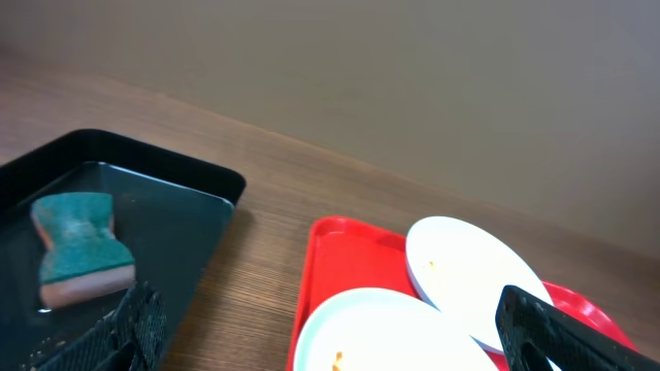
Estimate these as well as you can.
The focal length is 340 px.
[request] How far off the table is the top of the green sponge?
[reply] 0.034 meters
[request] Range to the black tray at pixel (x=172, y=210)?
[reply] 0.345 meters
